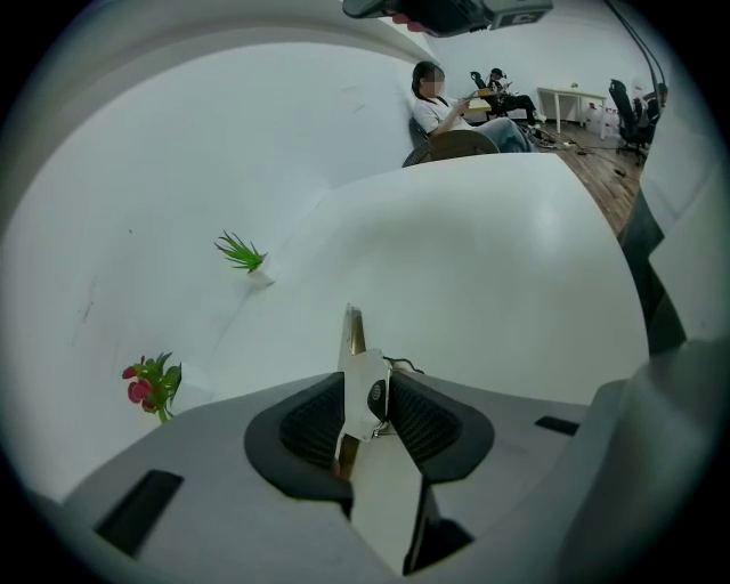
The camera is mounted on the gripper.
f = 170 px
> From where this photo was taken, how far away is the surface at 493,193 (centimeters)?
Close to 19.8 cm.
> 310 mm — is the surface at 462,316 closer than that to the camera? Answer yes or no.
Yes.
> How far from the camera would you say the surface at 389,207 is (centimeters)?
28.8 cm, roughly.
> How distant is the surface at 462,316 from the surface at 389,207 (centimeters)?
approx 23.3 cm
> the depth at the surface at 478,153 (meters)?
About 0.649 m from the camera.
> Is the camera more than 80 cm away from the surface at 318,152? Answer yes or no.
No.
